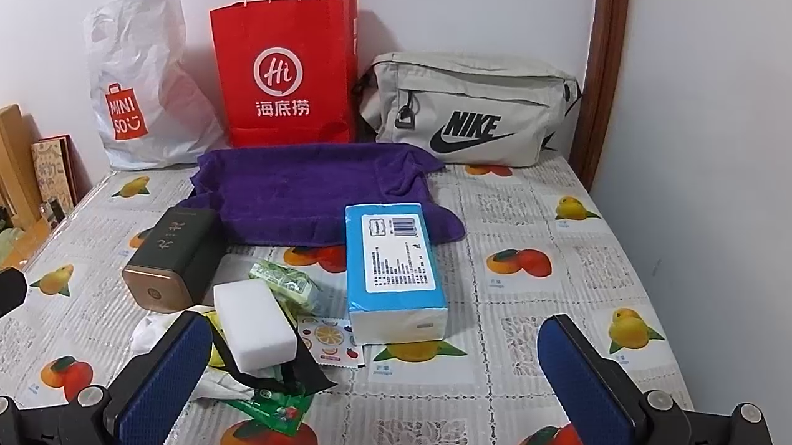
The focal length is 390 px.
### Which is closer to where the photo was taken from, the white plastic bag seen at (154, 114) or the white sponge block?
white sponge block

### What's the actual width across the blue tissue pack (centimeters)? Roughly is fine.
9

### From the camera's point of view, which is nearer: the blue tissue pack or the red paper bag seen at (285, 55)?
blue tissue pack

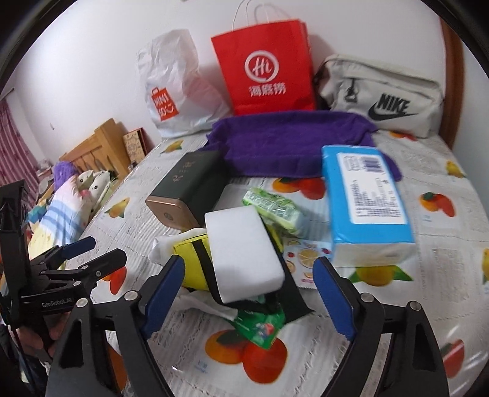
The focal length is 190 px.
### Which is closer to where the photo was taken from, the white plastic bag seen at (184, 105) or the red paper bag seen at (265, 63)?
red paper bag

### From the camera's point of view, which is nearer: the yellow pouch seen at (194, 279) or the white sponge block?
white sponge block

